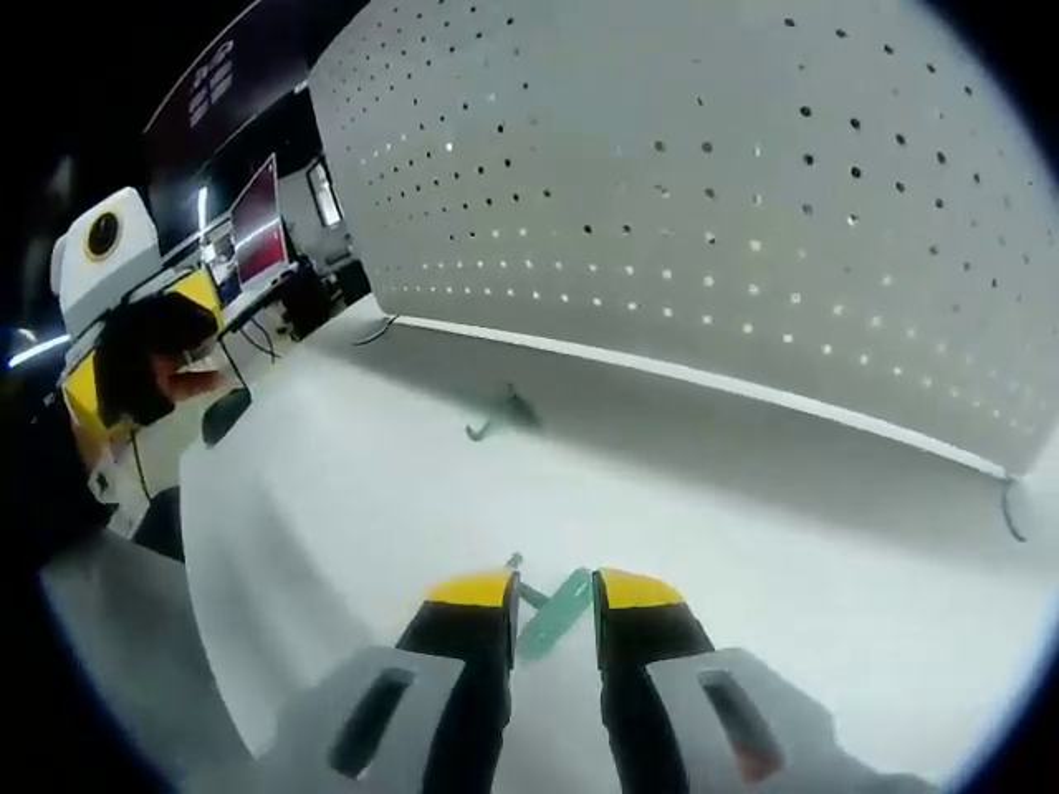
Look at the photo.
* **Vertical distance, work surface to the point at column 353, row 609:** 0.0 cm
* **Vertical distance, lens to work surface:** 15.3 cm
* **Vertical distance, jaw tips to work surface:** 2.7 cm
